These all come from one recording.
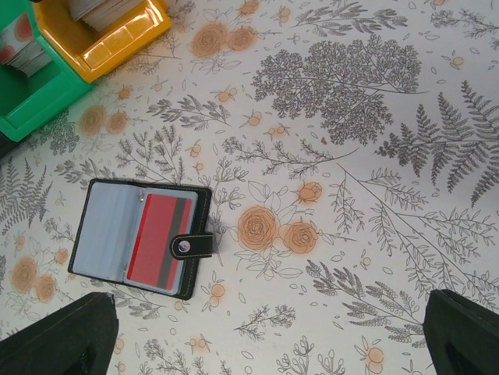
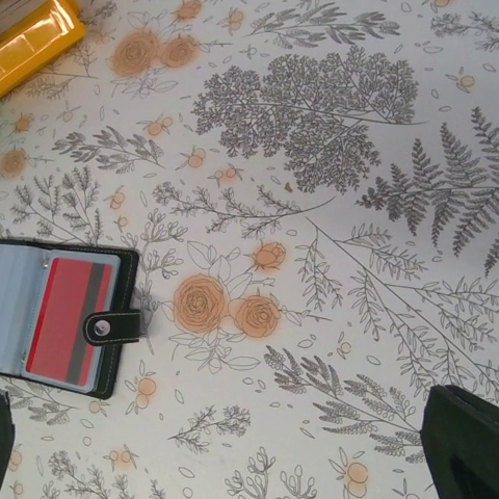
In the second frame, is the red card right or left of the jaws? Left
